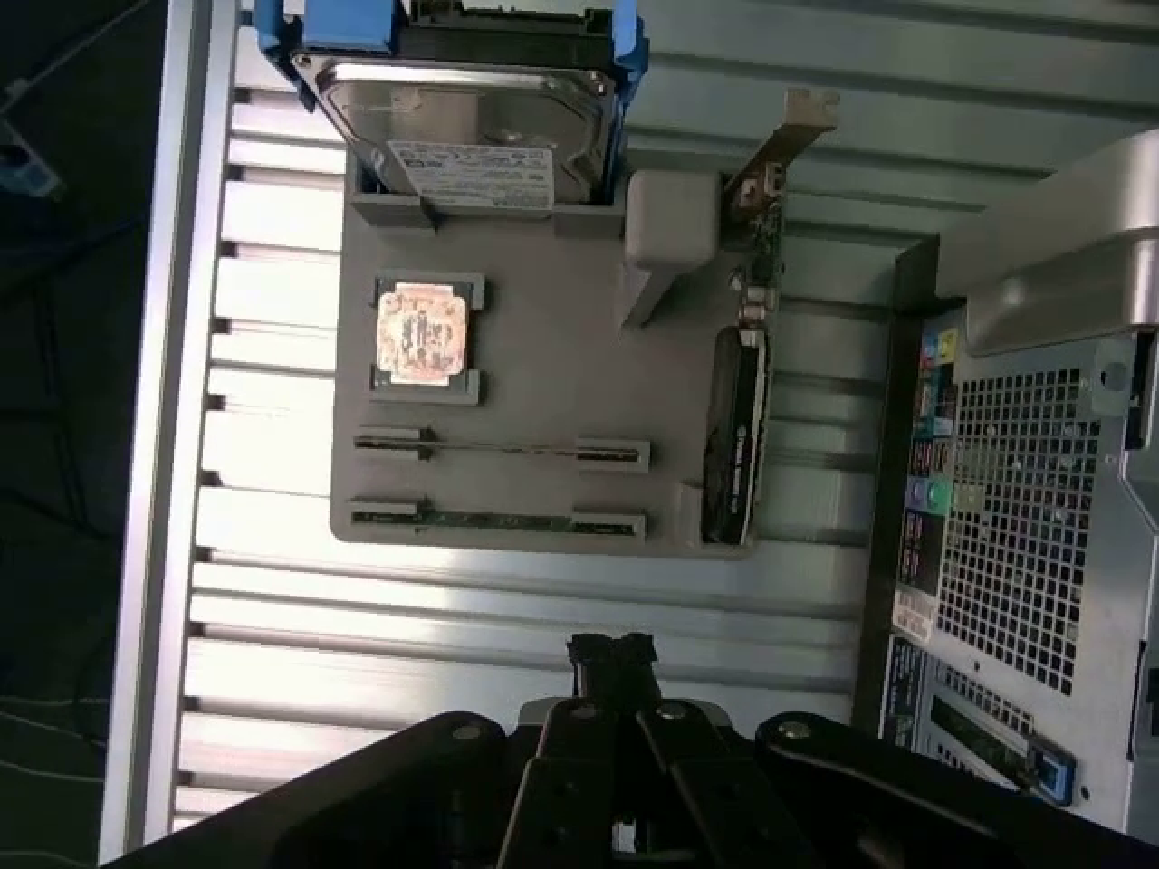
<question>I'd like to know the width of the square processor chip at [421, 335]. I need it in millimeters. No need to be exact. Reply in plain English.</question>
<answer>In reality, the square processor chip at [421, 335] is 43 mm wide.</answer>
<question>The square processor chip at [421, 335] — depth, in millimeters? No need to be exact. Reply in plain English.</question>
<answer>The camera sees the square processor chip at [421, 335] at a depth of 347 mm.</answer>
